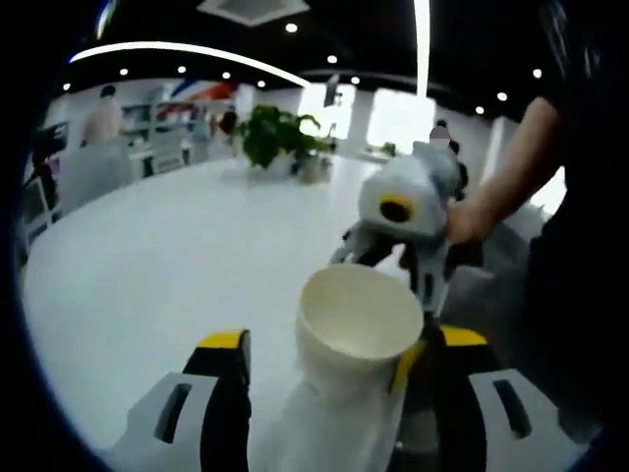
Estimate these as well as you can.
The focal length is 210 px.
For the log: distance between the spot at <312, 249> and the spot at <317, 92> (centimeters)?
587.7
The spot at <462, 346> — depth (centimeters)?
7.7
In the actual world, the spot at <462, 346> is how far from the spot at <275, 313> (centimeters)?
21.3
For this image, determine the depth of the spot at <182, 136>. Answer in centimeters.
202.2
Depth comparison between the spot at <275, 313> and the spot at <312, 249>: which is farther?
spot at <312, 249>
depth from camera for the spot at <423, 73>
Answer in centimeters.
258.7
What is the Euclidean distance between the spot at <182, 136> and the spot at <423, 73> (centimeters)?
402.1
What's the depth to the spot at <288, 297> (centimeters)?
26.5
